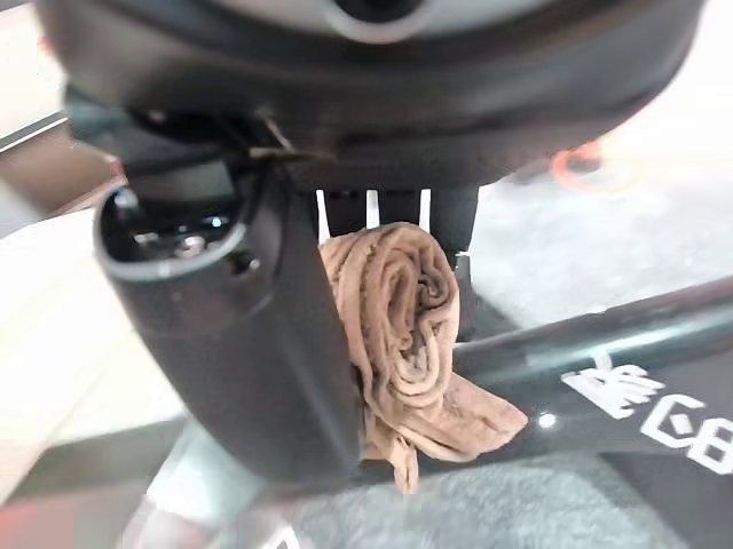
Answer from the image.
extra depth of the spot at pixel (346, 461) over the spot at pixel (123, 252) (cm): 3
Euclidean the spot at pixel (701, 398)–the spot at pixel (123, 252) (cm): 18
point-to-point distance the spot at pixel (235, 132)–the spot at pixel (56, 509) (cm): 23
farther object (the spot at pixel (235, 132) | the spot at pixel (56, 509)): spot at pixel (56, 509)
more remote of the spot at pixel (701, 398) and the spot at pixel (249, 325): spot at pixel (701, 398)
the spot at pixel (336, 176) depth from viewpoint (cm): 7
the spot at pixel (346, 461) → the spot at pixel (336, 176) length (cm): 7
